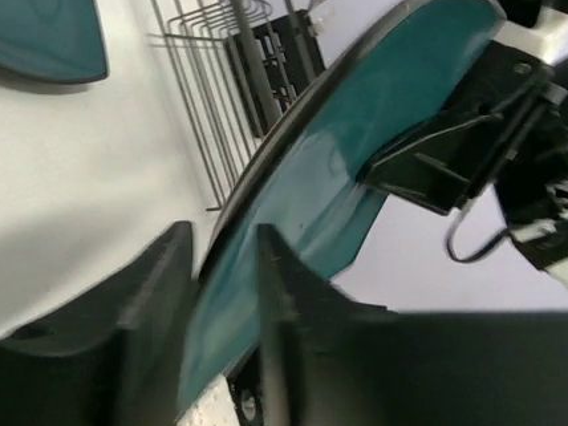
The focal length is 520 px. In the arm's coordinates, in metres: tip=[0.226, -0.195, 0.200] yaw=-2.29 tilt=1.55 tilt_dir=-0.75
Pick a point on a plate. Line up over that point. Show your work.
Plate: pixel (356, 140)
Going straight down, the gripper lands at: (225, 231)
Error right in the image ≈ 0.059 m
Error up in the image ≈ 0.070 m
Image right, in the arm's axes = (cos(yaw), sin(yaw)) = (cos(-2.29), sin(-2.29)) = (-0.659, -0.752)
Image up, in the arm's axes = (-sin(yaw), cos(yaw)) = (0.752, -0.659)
Move = error right * image right + error up * image up = 0.059 * (-0.659, -0.752) + 0.070 * (0.752, -0.659) = (0.014, -0.090) m
Goal = tip + move = (0.226, -0.195) + (0.014, -0.090) = (0.240, -0.285) m
Distance to move = sqrt(0.014^2 + (-0.090)^2) = 0.091 m
Lined up before moving (within 0.02 m)? 0.091 >= 0.02, so no
